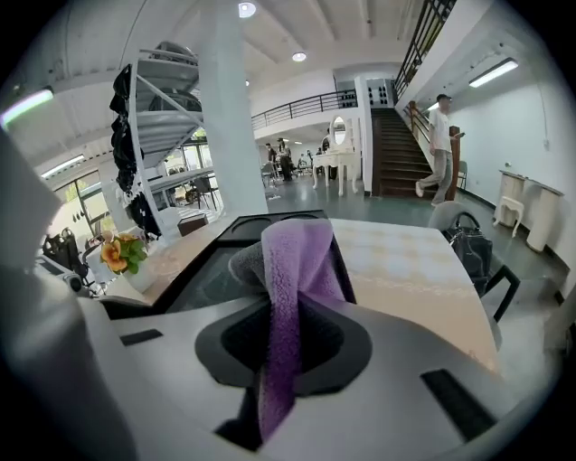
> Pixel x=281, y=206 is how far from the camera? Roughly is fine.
248 cm
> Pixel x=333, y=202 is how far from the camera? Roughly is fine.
226 cm
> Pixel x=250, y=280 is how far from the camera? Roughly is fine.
12 cm
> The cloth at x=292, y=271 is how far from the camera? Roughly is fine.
10 cm
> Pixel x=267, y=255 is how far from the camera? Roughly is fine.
10 cm
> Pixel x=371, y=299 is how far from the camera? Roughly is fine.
17 cm
